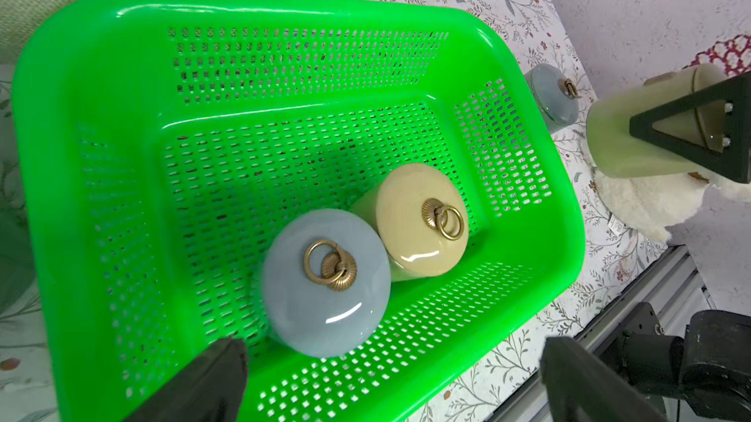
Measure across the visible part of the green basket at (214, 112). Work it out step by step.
True span: about 36.0 cm
Edges: (30, 225), (582, 225)
Apparent span = 582 - 30 = 552 px
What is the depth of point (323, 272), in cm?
18.1
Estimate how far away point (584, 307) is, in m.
0.414
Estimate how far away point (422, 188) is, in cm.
23.9
